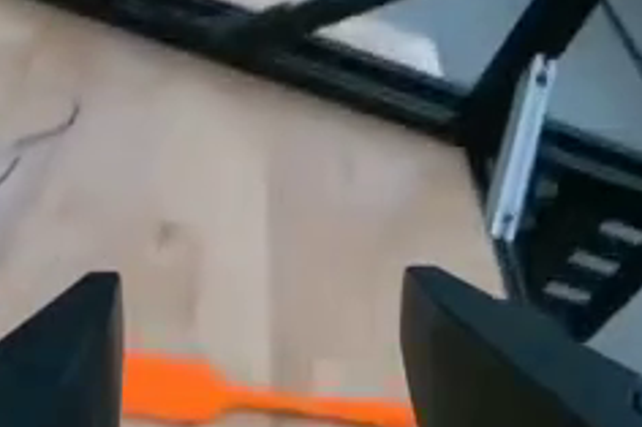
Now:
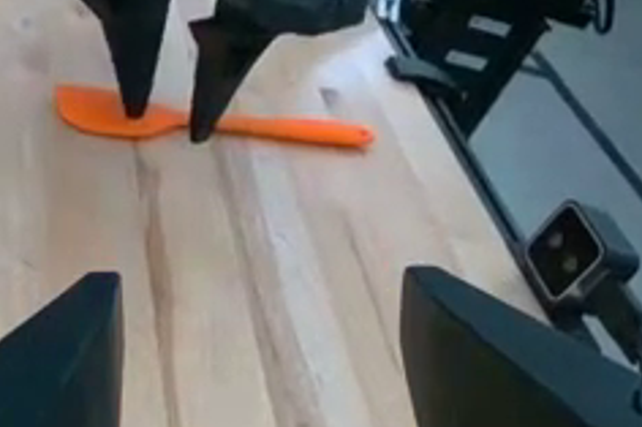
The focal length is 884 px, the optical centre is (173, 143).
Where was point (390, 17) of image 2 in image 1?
[505, 237]
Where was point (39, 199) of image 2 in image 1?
out of view
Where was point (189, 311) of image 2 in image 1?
out of view
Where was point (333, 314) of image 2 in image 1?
out of view
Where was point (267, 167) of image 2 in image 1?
out of view
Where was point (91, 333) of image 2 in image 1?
on the gripper
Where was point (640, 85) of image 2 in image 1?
out of view
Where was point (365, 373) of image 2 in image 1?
out of view
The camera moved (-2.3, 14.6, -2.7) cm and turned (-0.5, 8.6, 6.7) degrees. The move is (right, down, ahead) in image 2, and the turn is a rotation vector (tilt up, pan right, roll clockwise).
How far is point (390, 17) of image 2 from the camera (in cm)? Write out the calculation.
In image 1: (505, 237)
Lens distortion: small
Corrected for the turn = (505, 237) rotated by (0.5, -8.6, -6.7) degrees = (368, 195)
Shift in y = 195 − 17 = 178 px
Pixels from centre = 195 − 143 = 52 px
Depth = (focal length × move down − pixels from centre × move ahead) / shift = (884 × 14.6 − 52 × (-2.7)) / 178 = (12906.4 − (-140.4)) / 178 = 13046.8 / 178 = 73.3 cm
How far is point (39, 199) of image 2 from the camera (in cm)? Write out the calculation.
In image 1: out of view, so can't triangulate
Depth ≈ 41.4 cm
